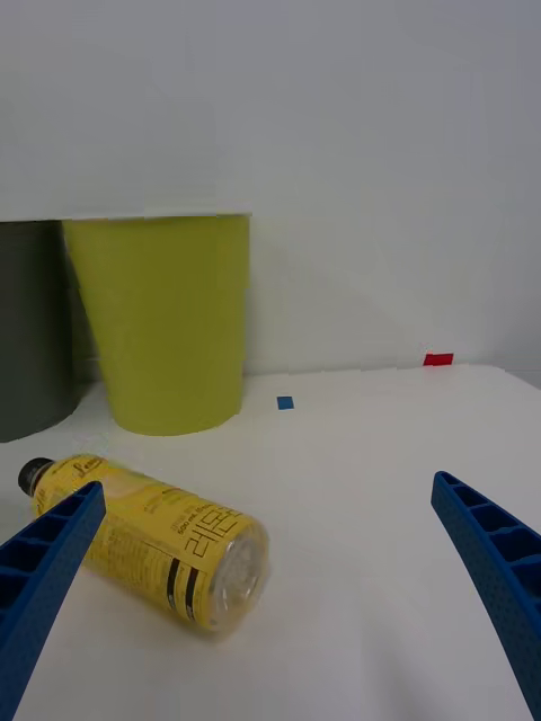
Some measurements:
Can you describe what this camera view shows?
A yellow bottle with a dark cap lies on its side on a white table, between two blue gripper fingers. Behind it stand a yellow-green bin and a dark gray bin against a white wall. Small blue and red pieces that look like tape are also visible toward the back of the table.
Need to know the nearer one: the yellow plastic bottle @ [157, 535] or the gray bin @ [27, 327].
the yellow plastic bottle
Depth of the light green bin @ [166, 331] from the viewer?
approximately 17.2 in
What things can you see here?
I can see a yellow bottle, a yellow-green bin, a dark gray bin, small blue and red marks, and two blue gripper fingers.
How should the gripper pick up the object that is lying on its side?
Close the fingers gently across the middle of its body, since it is round and could roll.
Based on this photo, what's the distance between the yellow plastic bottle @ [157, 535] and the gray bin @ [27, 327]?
approximately 12.1 in
